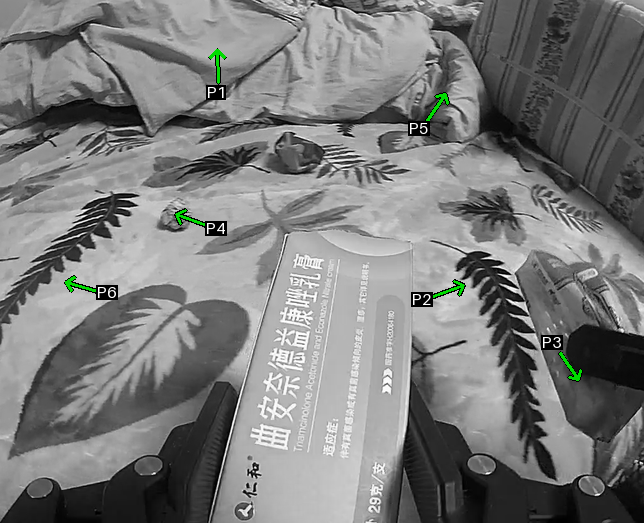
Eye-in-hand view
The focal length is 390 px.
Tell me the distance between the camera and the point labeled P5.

692 millimeters.

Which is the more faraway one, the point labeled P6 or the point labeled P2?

The point labeled P2.

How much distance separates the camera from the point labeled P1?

556 millimeters.

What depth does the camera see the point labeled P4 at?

334 millimeters.

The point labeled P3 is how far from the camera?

119 millimeters.

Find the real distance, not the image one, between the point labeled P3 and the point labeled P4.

328 millimeters.

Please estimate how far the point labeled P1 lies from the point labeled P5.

440 millimeters.

